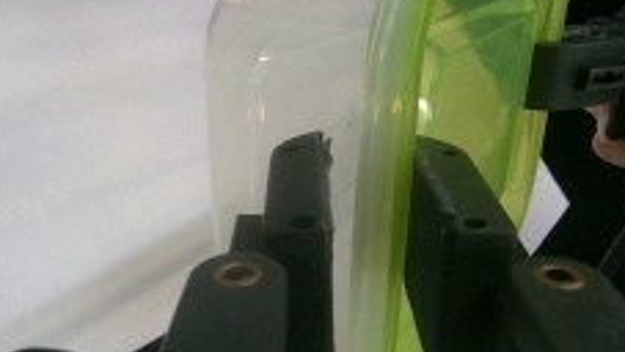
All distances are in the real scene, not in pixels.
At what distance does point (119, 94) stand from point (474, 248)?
0.649ft

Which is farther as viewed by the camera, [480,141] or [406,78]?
[480,141]

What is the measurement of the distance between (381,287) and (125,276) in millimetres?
134

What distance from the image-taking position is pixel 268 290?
7.2 centimetres

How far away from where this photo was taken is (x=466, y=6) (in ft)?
0.564

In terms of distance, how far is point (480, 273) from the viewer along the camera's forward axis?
8.1cm

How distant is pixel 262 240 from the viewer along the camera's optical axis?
0.272 ft

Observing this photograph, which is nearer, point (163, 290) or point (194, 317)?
point (194, 317)

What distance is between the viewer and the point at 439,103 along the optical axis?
183mm

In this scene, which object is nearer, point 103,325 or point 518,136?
point 103,325

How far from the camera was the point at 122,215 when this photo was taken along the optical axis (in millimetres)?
222

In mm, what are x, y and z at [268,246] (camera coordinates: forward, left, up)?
(83, 6, -10)

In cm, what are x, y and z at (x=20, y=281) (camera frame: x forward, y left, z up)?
(18.5, 9.0, -3.3)

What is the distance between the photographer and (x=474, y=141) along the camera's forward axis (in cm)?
20.4

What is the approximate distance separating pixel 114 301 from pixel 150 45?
0.120m

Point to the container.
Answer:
(458, 48)

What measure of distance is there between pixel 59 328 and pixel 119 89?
0.102m

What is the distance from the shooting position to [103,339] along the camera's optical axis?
0.195 m
